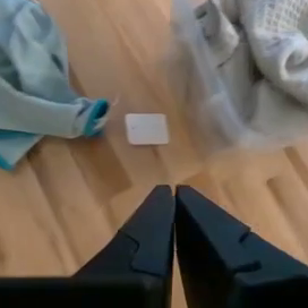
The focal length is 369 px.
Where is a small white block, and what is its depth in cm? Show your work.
Location: (146, 129)
Edge pixels: (126, 129), (168, 129)
Size in the image = 168 - 126 = 42 px
True size ≈ 4.8 cm
Distance = focal length * true size / size in the image = 369 * 4.8 / 42 = 42.2 cm
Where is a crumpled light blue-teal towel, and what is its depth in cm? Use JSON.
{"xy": [17, 82], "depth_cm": 33.4}
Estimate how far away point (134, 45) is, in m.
0.446
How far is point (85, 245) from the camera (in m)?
0.375
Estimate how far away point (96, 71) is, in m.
0.429
